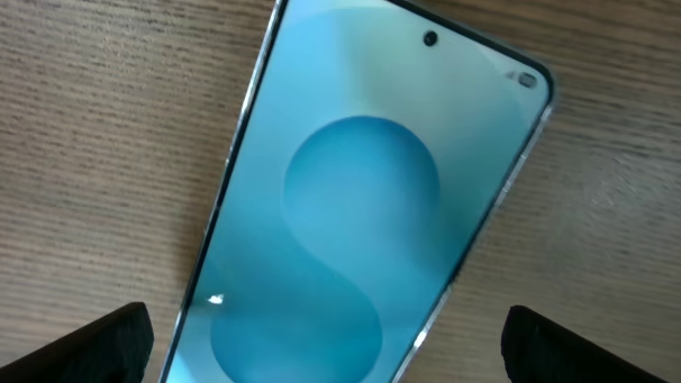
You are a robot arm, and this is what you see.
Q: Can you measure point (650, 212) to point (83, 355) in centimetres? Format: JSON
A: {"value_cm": 15.4}
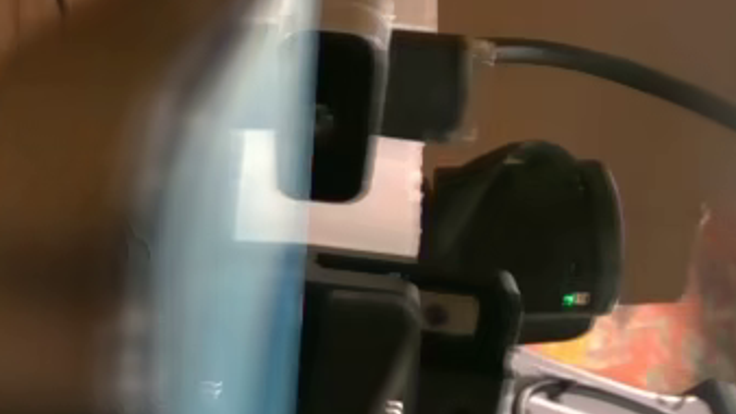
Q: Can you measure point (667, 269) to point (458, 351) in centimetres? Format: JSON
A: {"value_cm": 95.7}
